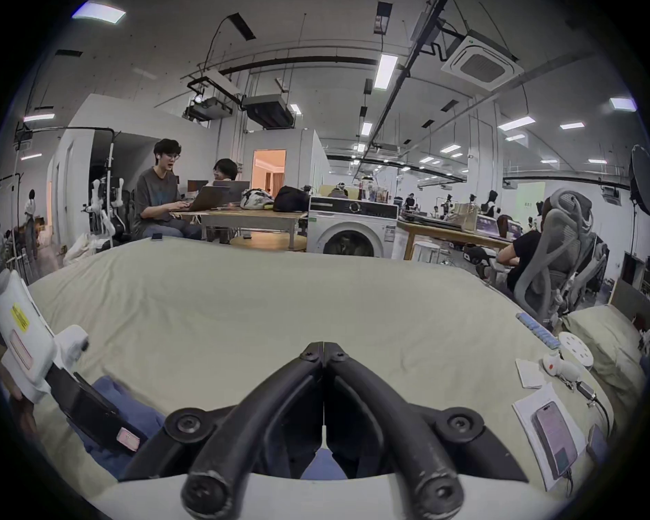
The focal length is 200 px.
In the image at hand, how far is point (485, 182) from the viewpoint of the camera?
4.294 meters

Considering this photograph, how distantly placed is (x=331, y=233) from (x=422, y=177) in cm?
781.0

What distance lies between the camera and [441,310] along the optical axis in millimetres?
497

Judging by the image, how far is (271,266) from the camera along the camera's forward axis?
28.87 inches

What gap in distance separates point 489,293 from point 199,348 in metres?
0.979

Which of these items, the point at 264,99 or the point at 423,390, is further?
the point at 264,99

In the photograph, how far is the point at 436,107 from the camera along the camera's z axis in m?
5.158

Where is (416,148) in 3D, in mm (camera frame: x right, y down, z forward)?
(3983, -4822, 7025)

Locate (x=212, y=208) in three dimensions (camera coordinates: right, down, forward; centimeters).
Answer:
(-80.9, -37.1, 123.5)

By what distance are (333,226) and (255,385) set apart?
1.103 metres

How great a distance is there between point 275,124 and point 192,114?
2569mm

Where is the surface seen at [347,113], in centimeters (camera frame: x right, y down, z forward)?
(91.0, -589.8, 641.2)

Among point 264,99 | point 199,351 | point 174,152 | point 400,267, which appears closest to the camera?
point 199,351

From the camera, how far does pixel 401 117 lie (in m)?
6.481

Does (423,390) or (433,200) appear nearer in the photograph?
(423,390)

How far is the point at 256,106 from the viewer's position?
3.829m

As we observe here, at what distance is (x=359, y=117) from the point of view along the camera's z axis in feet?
21.386

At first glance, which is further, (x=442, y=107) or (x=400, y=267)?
(x=442, y=107)

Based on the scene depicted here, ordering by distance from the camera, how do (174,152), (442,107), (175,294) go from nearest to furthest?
1. (175,294)
2. (174,152)
3. (442,107)

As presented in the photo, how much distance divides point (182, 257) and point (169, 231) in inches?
27.39

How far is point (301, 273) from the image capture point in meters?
0.696

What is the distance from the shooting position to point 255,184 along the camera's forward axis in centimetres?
602.0

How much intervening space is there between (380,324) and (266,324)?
0.256 m
